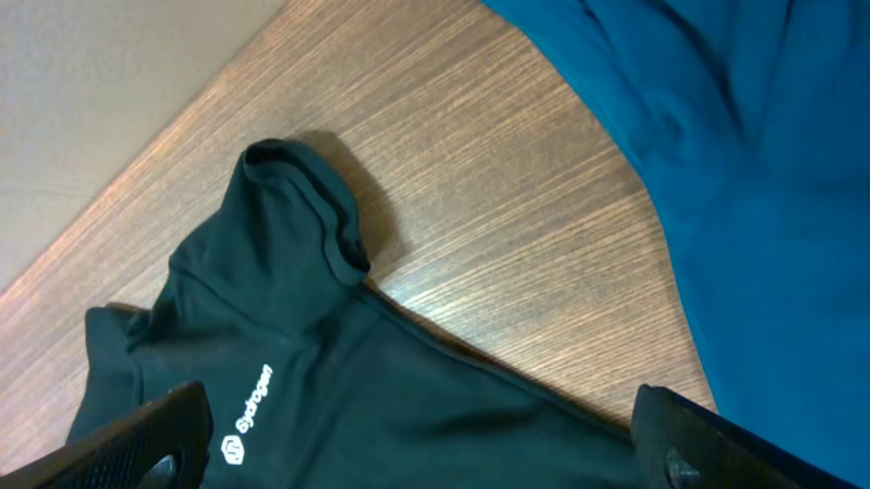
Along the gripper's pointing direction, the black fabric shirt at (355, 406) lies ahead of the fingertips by 6 in.
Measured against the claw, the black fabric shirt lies left.
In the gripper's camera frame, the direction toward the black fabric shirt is down.
